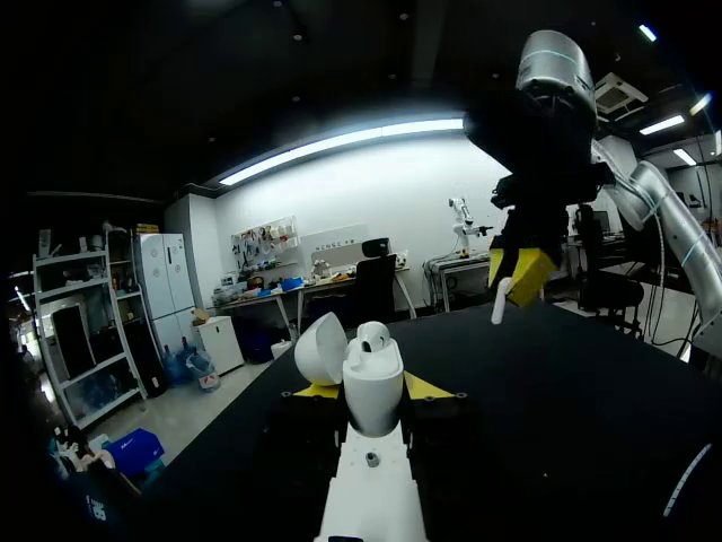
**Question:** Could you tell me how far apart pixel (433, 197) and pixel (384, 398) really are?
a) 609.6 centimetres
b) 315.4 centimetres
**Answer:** b

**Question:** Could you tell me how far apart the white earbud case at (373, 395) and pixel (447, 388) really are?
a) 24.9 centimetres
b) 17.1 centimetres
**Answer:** a

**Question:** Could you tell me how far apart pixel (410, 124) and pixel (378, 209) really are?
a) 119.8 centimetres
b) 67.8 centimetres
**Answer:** a

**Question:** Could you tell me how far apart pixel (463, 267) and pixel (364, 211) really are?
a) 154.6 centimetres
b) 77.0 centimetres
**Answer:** a

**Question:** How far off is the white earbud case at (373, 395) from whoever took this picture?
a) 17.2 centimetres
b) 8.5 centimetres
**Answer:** b

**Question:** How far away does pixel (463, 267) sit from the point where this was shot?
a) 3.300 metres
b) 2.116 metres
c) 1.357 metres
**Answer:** b

